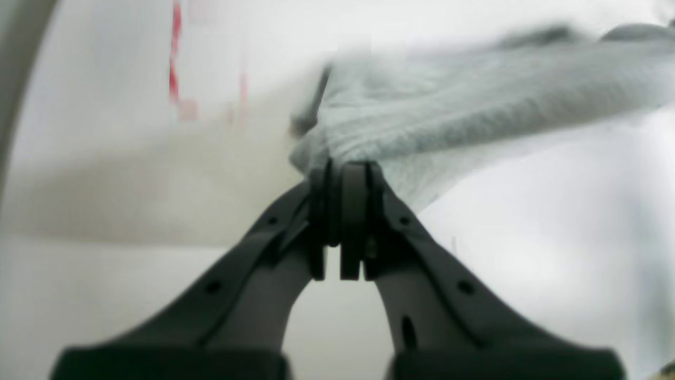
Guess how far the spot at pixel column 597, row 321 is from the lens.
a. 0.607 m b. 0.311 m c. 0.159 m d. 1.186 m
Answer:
b
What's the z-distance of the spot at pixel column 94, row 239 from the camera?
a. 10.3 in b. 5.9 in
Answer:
a
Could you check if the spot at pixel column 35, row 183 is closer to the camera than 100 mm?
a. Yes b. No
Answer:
b
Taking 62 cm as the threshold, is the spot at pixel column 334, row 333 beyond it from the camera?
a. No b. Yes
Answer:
a
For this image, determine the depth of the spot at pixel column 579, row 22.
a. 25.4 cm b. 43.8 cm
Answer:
b
